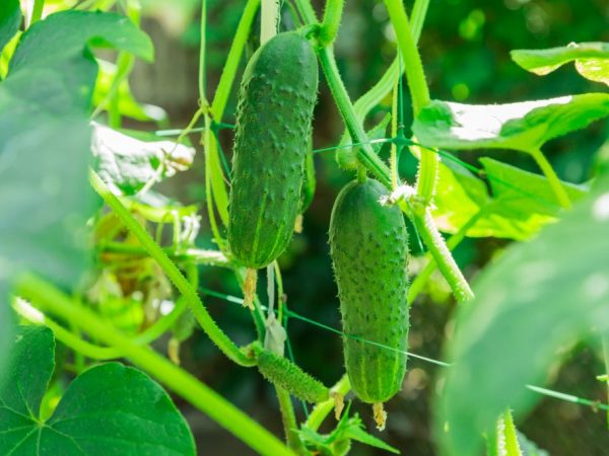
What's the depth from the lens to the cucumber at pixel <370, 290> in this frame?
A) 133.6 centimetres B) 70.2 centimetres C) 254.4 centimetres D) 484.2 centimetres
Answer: B
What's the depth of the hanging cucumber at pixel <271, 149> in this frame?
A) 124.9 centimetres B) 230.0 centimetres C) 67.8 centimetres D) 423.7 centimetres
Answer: C
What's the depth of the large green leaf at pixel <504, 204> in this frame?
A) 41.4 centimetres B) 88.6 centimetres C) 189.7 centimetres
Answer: B
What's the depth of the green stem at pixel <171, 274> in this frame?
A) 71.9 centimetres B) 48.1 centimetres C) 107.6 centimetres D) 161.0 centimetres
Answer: A
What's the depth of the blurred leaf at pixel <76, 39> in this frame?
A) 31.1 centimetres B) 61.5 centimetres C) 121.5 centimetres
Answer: B
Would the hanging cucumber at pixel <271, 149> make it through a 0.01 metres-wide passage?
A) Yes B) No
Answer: B
